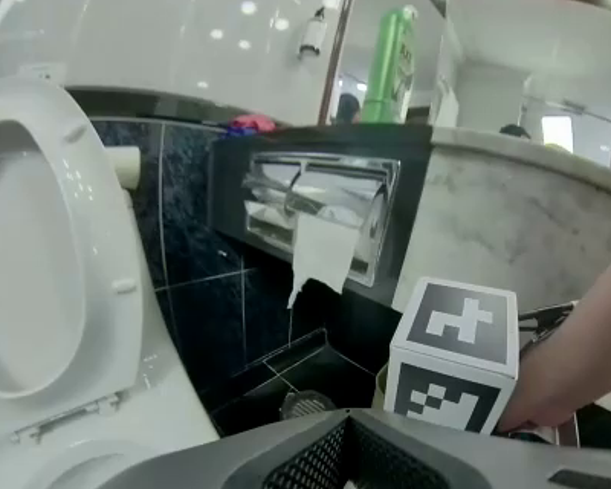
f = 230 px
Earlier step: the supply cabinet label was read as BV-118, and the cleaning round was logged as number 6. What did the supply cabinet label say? The supply cabinet label said BV-118.
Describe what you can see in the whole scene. A white toilet with its seat raised is on the left, and a metal holder with a torn strip of white paper hanging from it is set into the dark wall. A green bottle stands on the ledge above, in front of a mirror. On the right are a person's arm and a white box with black-and-white square markers, with part of a grey gripper along the bottom edge.
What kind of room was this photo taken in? It was taken in a bathroom with dark tiles.
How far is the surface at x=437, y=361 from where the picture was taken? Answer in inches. 3.5
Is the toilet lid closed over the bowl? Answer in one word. No
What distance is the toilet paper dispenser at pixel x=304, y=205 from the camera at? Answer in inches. 13.6
